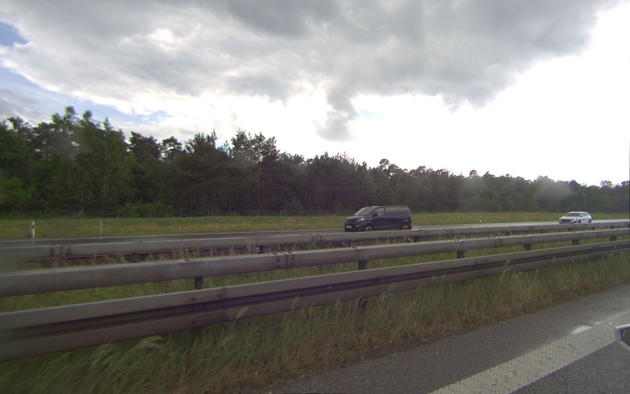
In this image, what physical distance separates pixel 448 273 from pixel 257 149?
5137cm

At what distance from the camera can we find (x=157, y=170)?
175 feet

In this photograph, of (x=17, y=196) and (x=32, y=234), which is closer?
(x=32, y=234)

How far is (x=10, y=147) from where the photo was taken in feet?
148

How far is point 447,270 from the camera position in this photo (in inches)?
179

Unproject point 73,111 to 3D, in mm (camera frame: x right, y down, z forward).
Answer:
(-30551, -10550, 40476)

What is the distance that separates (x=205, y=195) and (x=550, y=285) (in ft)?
157

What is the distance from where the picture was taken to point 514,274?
223 inches

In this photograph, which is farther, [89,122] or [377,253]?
[89,122]

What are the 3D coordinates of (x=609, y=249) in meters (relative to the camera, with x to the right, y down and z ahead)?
(6.21, 1.01, 6.86)

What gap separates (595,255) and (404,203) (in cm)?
6074

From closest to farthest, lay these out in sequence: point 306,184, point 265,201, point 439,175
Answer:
point 265,201
point 306,184
point 439,175

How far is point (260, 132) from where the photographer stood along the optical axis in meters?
53.1

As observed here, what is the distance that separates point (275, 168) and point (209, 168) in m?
11.1

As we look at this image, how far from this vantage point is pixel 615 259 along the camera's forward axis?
22.5 feet

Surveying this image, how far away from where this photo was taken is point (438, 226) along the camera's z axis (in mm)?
8383

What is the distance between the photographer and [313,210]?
2242 inches

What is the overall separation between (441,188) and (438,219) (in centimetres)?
2474

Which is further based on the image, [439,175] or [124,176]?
[439,175]

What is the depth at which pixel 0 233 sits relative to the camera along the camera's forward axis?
2521 cm

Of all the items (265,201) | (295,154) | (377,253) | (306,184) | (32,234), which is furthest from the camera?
(295,154)

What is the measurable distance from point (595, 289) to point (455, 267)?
3.09 metres

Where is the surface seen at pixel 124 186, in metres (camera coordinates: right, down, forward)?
(-25.55, -1.72, 42.70)
